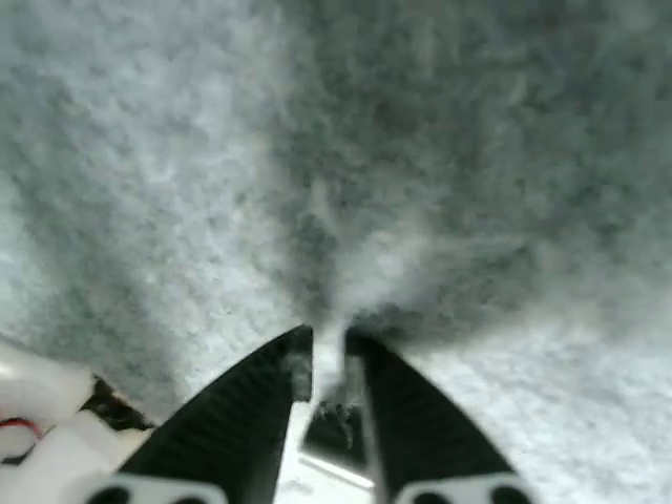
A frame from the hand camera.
more distant: pixel (168, 327) or pixel (365, 176) ... Pixel (168, 327)
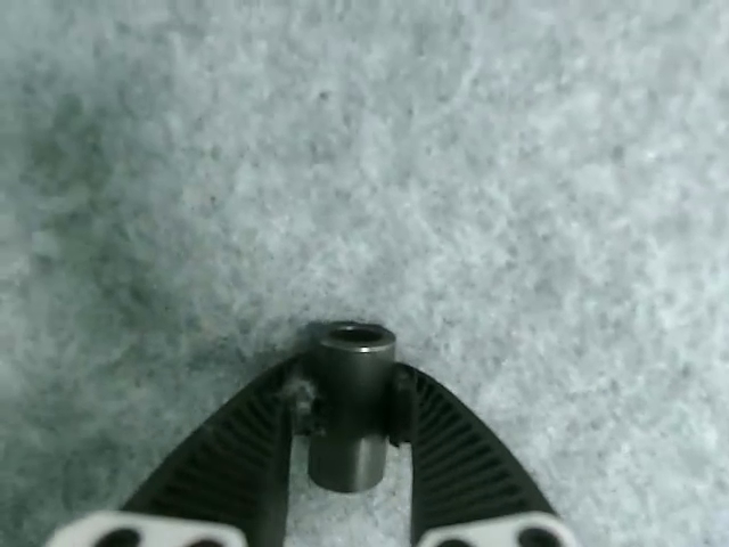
more distant: pixel (197, 511) or pixel (19, 172) ... Pixel (19, 172)
